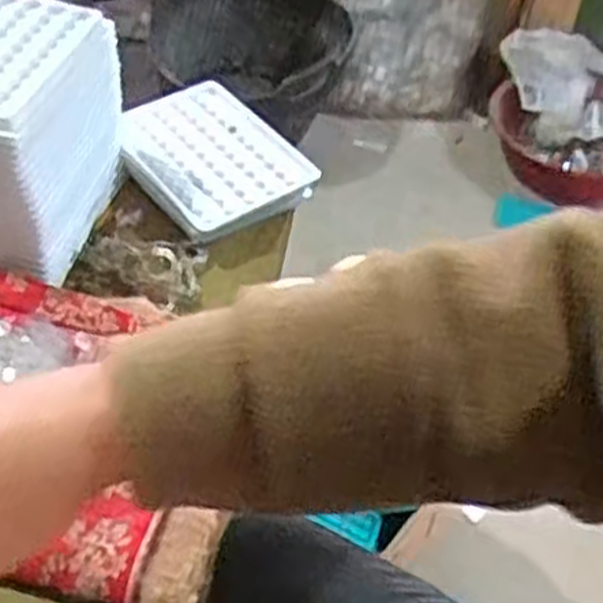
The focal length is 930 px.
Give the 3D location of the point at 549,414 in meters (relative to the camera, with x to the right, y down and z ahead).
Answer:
(0.079, 0.036, 0.301)

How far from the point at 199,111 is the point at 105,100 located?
84 millimetres

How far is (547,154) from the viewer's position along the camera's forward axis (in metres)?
1.821

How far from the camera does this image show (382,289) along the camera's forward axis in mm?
300

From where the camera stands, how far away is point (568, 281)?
30.8 cm

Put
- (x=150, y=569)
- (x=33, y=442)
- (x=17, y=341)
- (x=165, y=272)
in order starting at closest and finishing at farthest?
(x=33, y=442) → (x=150, y=569) → (x=17, y=341) → (x=165, y=272)

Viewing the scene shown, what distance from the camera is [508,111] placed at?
5.722 feet

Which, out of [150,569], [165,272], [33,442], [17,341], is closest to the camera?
[33,442]

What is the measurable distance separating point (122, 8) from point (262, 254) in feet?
4.495

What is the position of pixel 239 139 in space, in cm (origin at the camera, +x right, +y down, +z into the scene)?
(-4.1, -10.7, 62.4)

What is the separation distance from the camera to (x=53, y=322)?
500 millimetres

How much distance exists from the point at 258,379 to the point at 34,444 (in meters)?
0.070

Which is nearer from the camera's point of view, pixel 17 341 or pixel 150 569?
pixel 150 569

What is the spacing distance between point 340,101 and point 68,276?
1449 mm

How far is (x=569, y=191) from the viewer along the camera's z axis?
1.881m

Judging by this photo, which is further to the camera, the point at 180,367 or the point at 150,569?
the point at 150,569

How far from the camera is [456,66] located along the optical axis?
1.971 m

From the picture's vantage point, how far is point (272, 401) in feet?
0.932

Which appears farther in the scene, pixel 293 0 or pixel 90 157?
pixel 293 0

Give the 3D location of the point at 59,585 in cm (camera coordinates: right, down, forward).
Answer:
(-10.8, 12.7, 40.6)

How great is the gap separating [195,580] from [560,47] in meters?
1.554

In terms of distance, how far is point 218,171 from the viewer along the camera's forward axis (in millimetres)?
608

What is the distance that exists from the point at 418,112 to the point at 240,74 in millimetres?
391
